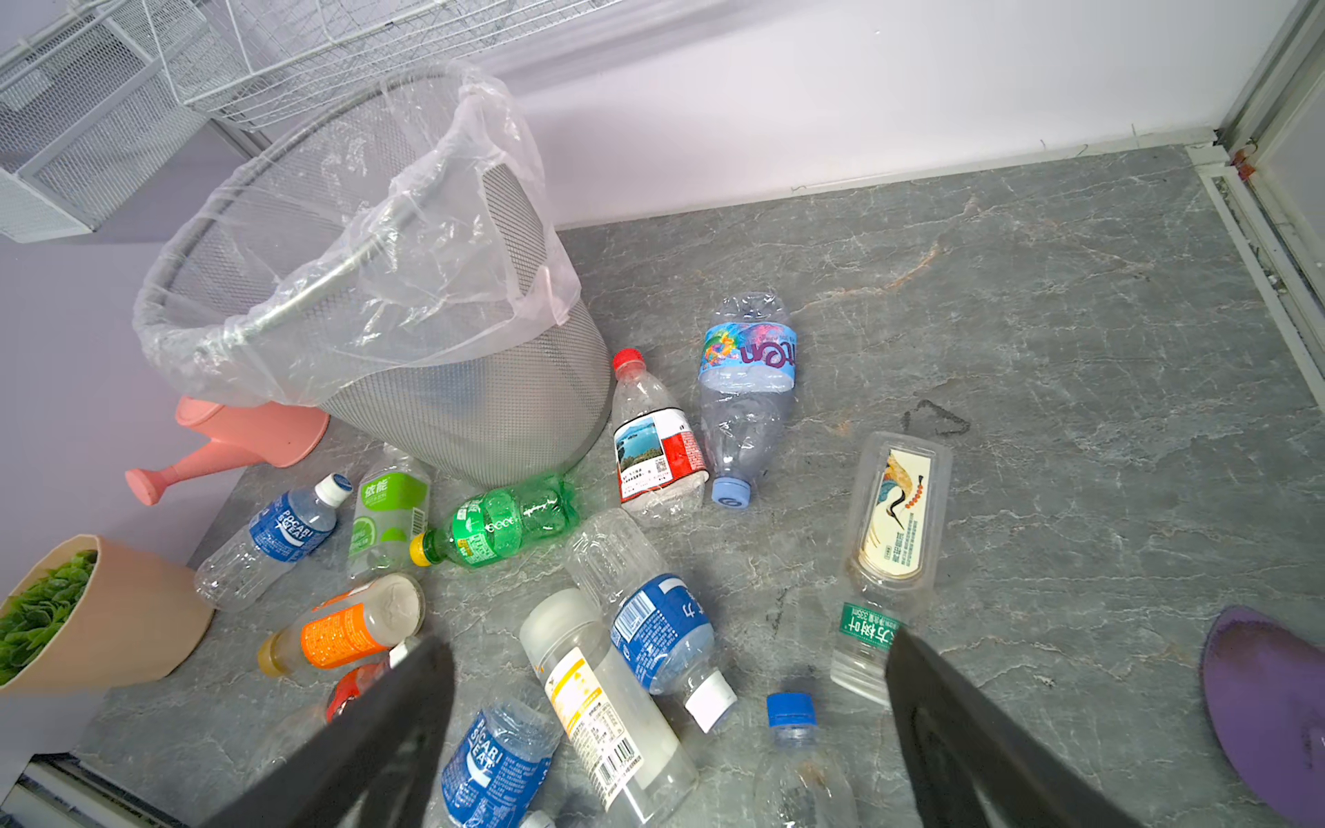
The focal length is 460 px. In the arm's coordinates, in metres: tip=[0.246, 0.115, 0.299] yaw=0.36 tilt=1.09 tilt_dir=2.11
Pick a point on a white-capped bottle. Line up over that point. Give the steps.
White-capped bottle: at (637, 763)
Going straight down, the gripper lands at: (791, 719)
Offset right in the image ≈ -0.096 m
Offset up in the image ≈ -0.023 m
Image right, in the arm's axes = (cos(yaw), sin(yaw)) = (cos(0.36), sin(0.36)) = (0.936, 0.352)
Image up, in the arm's axes = (-sin(yaw), cos(yaw)) = (-0.352, 0.936)
Move = offset right * image right + offset up * image up = -0.096 * (0.936, 0.352) + (-0.023) * (-0.352, 0.936) = (-0.082, -0.055) m
New position = tip + move = (0.246, 0.115) + (-0.082, -0.055) = (0.164, 0.060) m
Length of the move = sqrt((-0.082)^2 + (-0.055)^2) = 0.099 m
Lined up already (within 0.02 m)? 0.099 >= 0.02, so no
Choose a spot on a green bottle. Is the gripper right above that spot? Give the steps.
Green bottle: at (499, 521)
Going straight down, the gripper lands at: (791, 719)
Offset right in the image ≈ -0.228 m
Offset up in the image ≈ 0.134 m
Image right, in the arm's axes = (cos(yaw), sin(yaw)) = (cos(0.36), sin(0.36)) = (0.936, 0.352)
Image up, in the arm's axes = (-sin(yaw), cos(yaw)) = (-0.352, 0.936)
Move = offset right * image right + offset up * image up = -0.228 * (0.936, 0.352) + 0.134 * (-0.352, 0.936) = (-0.261, 0.045) m
New position = tip + move = (0.246, 0.115) + (-0.261, 0.045) = (-0.015, 0.160) m
Length of the move = sqrt((-0.261)^2 + 0.045^2) = 0.265 m
Lined up (within 0.02 m)? 0.265 >= 0.02, so no
